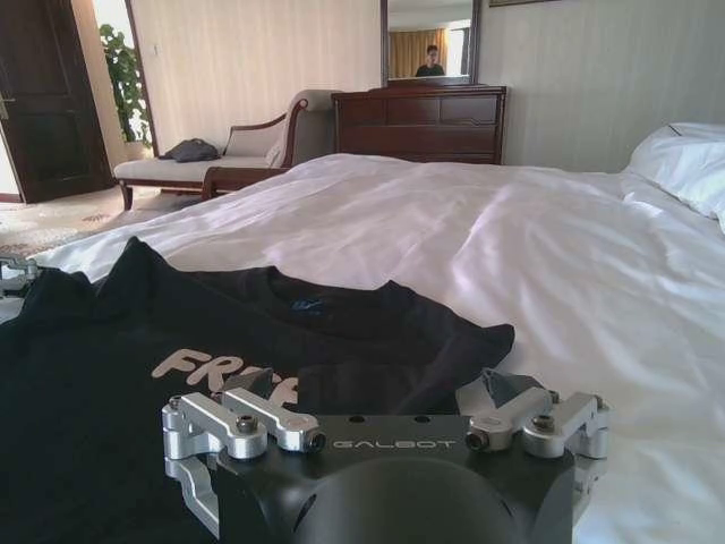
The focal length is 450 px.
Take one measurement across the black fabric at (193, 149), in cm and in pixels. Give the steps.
Actual size ≈ 44.0 cm
Edge pixels: (166, 152), (216, 148)
Apparent size = √((216 − 166)² + (152 − 148)²) = 50 px
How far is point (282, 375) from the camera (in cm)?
39.1
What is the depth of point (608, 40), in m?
2.782
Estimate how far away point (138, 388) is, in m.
0.370
